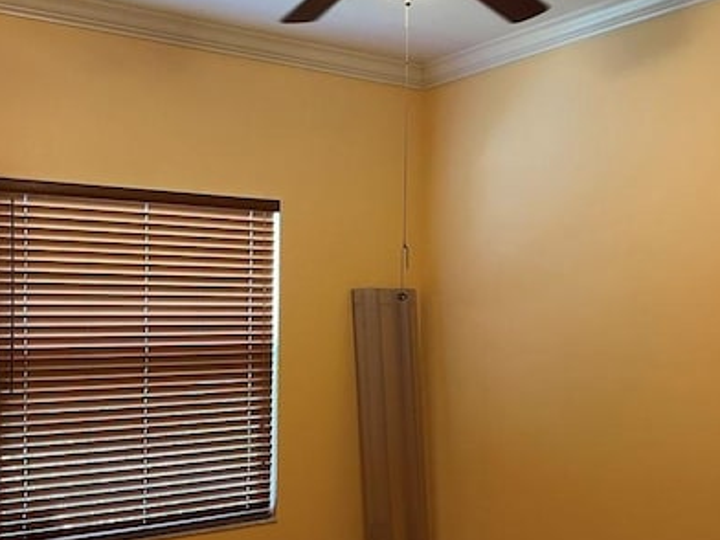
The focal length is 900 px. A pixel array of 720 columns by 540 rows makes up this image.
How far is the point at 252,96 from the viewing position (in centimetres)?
404

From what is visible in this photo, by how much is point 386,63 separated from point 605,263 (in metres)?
1.51

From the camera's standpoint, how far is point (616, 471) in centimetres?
353

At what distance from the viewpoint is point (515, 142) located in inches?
159

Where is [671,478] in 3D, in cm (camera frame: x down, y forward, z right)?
(77, 332, 115)

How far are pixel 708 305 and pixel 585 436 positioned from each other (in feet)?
2.52

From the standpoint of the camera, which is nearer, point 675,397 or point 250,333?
point 675,397

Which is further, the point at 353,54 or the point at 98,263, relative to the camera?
the point at 353,54

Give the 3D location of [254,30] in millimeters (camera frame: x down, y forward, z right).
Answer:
(-1032, 3955, -457)

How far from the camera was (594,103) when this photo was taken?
12.1 feet

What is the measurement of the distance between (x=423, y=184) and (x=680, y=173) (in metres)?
1.48

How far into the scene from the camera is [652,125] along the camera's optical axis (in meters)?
3.44

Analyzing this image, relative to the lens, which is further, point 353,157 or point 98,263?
point 353,157

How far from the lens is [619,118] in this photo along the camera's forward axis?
11.7ft

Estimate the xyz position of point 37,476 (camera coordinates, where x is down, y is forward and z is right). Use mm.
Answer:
(810, 3486, -1264)

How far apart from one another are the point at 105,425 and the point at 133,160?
1083mm

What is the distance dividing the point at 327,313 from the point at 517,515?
1247 millimetres

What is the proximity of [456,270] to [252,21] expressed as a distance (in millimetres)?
1465

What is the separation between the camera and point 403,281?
447cm

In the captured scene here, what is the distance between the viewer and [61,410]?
3.53 m

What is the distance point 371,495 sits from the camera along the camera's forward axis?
419 centimetres
